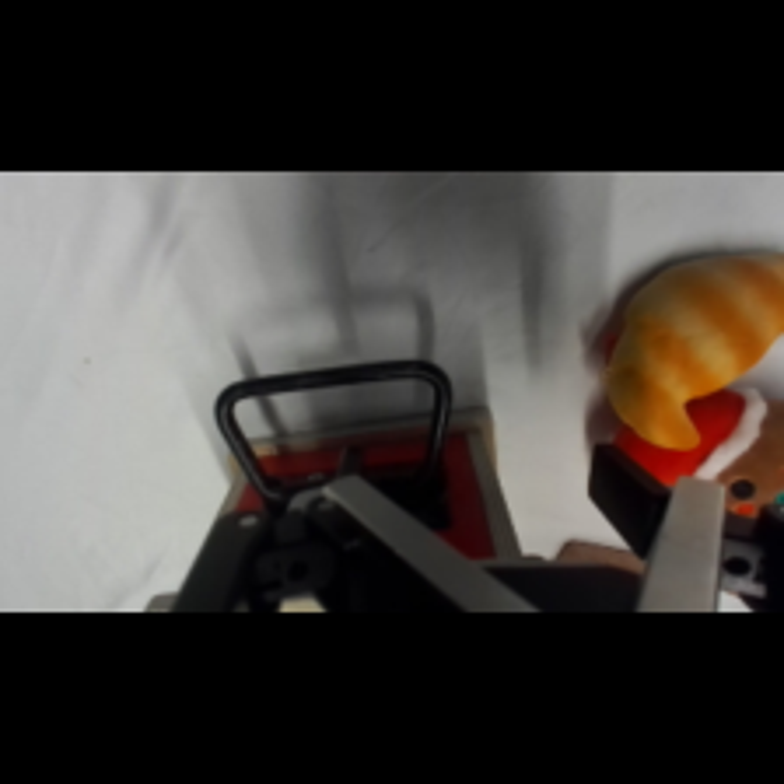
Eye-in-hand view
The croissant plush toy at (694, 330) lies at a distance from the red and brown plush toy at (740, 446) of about 61 millimetres.
